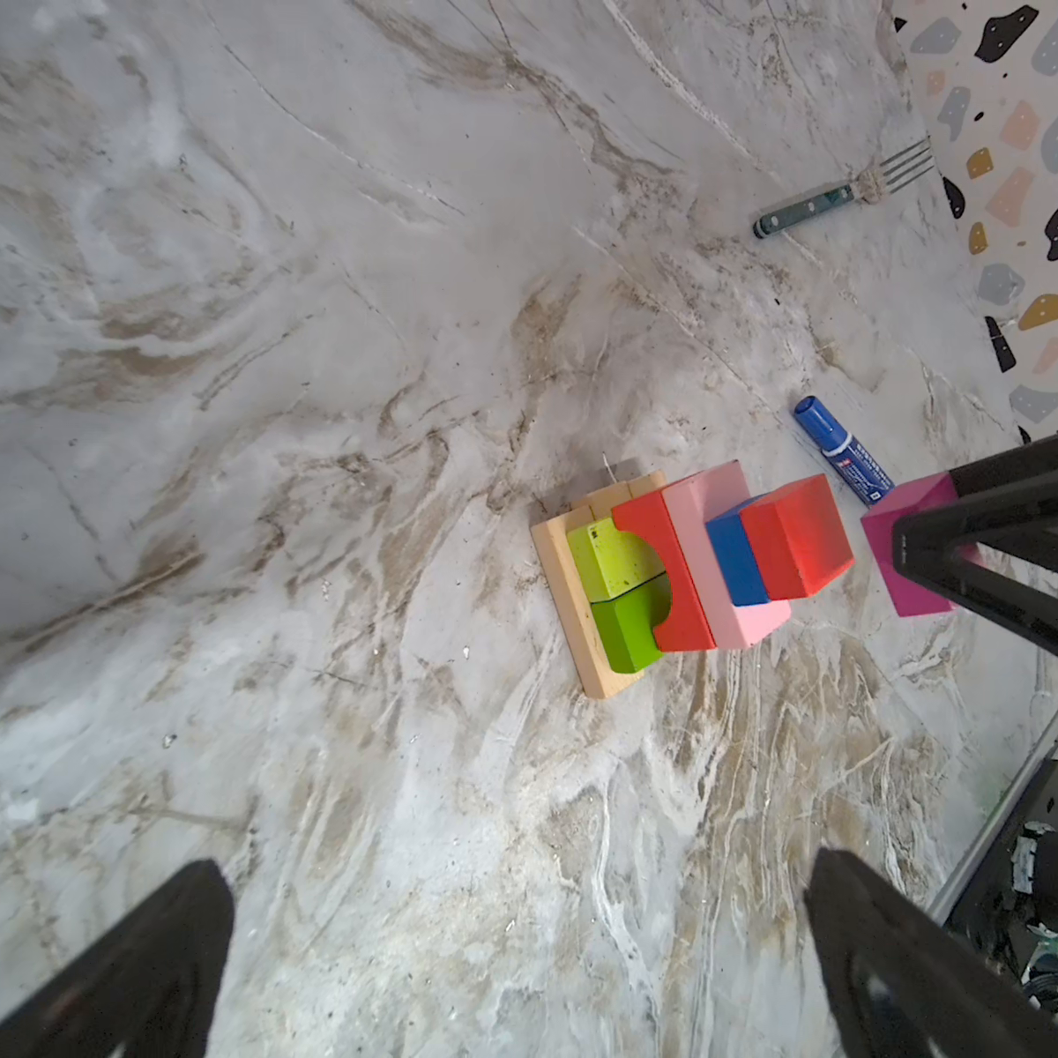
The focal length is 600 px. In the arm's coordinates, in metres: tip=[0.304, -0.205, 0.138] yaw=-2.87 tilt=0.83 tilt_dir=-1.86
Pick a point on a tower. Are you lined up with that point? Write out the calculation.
Tower: pixel (685, 569)
Spot straight below the gripper: (326, 789)
Offset right in the picture ≈ 0.109 m
Offset up in the picture ≈ 0.070 m
Picture right, in the arm's axes = (cos(yaw), sin(yaw)) = (cos(-2.87), sin(-2.87)) = (-0.963, -0.268)
Picture up, in the arm's axes = (-sin(yaw), cos(yaw)) = (0.268, -0.963)
Move = offset right × picture right + offset up × picture up = 0.109 × (-0.963, -0.268) + 0.070 × (0.268, -0.963) = (-0.086, -0.097) m
New position = tip + move = (0.304, -0.205) + (-0.086, -0.097) = (0.218, -0.302) m
Distance to move = √((-0.086)² + (-0.097)²) = 0.130 m
Lined up (within 0.02 m)? 0.130 ≥ 0.02, so no
